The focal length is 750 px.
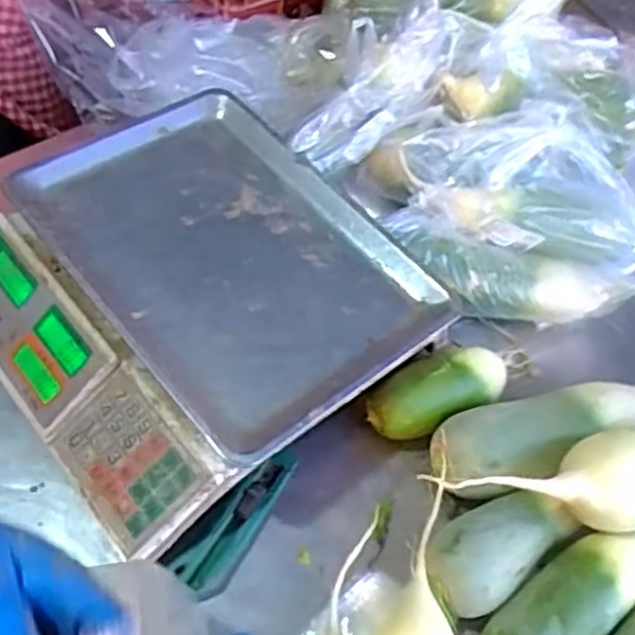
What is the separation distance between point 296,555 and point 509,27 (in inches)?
21.12

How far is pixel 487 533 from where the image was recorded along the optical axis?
1.812 feet

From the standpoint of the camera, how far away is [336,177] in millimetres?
771

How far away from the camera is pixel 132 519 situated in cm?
55.0

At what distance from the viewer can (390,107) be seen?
2.370 feet

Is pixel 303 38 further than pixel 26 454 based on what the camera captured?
Yes

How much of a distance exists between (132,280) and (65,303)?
57 mm

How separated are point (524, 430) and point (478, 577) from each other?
12.6 cm

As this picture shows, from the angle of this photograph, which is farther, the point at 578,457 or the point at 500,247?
the point at 500,247

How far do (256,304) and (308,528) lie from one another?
0.607 feet

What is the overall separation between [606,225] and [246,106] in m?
0.37

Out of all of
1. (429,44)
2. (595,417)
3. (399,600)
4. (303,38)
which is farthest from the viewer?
(303,38)

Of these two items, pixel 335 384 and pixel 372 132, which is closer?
pixel 335 384

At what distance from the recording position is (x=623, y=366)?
75.2 centimetres

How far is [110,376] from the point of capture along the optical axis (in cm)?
58.1

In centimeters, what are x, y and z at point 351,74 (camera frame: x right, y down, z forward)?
(3.3, -23.5, 72.7)

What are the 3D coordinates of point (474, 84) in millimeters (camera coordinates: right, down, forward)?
(162, -240, 779)

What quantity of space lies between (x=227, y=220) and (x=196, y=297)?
0.09m

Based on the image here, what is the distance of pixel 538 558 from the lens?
1.858ft

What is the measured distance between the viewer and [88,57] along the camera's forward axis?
0.74 m

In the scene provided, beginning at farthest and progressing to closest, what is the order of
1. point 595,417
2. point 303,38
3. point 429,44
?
point 303,38, point 429,44, point 595,417

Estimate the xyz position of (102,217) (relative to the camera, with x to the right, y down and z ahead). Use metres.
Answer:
(-0.186, -0.087, 0.643)

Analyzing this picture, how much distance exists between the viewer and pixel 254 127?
0.73 meters
